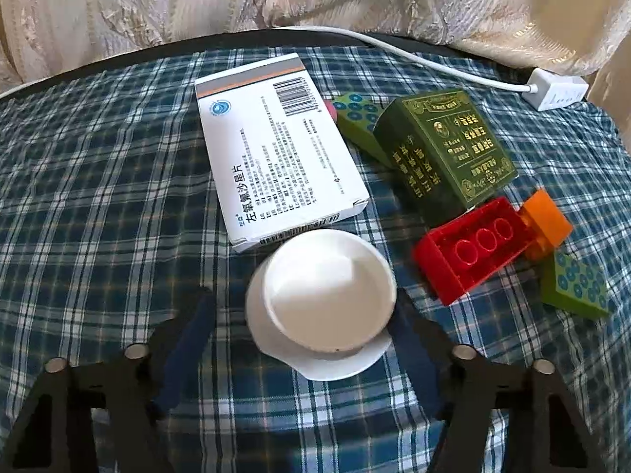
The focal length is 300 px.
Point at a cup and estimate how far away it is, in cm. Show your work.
Pixel: (329, 287)
Opposite edges: (268, 260), (388, 320)
Size in the image = sqrt((388 - 268)^2 + (320 - 260)^2) = 134 px
Actual size: about 4.9 cm
Distance = focal length * actual size / size in the image = 300 * 4.9 / 134 = 11.0 cm
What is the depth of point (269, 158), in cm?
13.5
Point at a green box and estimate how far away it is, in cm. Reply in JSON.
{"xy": [450, 161], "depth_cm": 12.9}
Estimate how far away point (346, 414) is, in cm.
9.7
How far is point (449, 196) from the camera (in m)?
0.13
